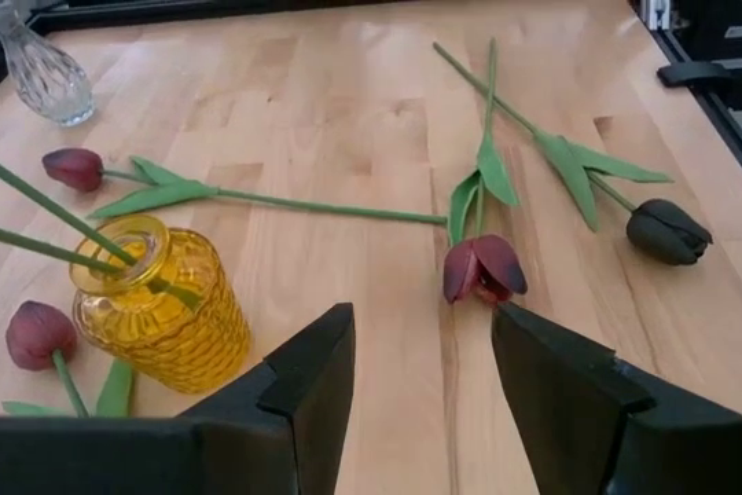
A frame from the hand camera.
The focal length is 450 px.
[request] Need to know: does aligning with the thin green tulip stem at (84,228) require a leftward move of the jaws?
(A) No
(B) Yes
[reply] B
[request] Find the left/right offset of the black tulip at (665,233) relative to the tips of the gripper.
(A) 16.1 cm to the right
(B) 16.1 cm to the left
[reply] A
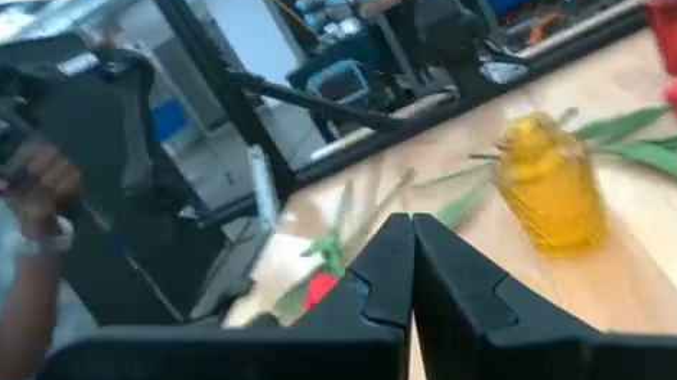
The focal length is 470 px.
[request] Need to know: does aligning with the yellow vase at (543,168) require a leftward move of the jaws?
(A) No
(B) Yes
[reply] A
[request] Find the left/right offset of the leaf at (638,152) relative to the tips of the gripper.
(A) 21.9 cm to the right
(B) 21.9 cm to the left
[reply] A
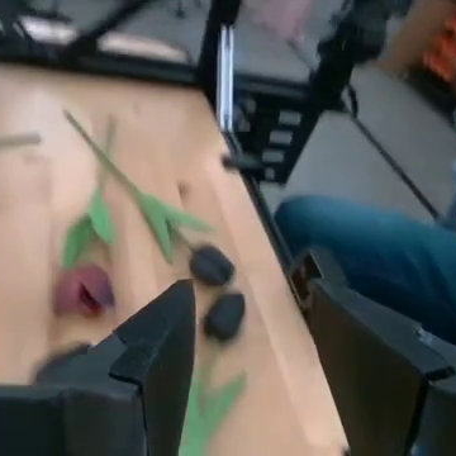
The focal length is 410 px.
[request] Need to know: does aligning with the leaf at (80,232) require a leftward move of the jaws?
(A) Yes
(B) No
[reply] A
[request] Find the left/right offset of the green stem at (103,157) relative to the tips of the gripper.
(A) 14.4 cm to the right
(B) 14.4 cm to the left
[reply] B
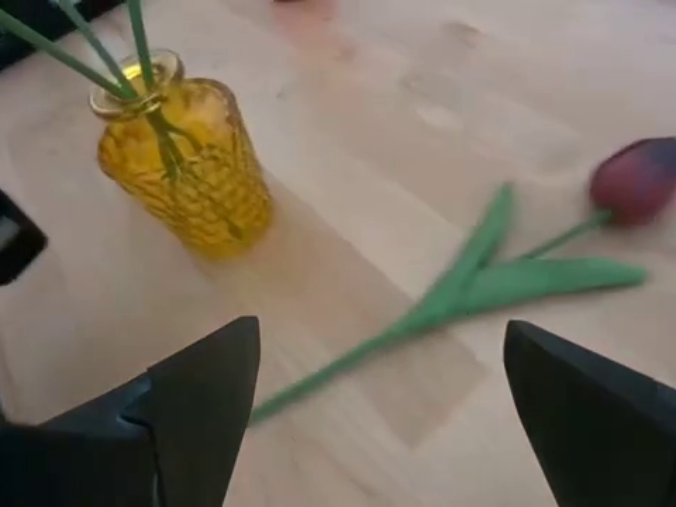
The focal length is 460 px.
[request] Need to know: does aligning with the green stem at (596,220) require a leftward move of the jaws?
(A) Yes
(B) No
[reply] B
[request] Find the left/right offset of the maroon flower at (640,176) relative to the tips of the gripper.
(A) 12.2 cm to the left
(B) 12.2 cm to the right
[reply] B
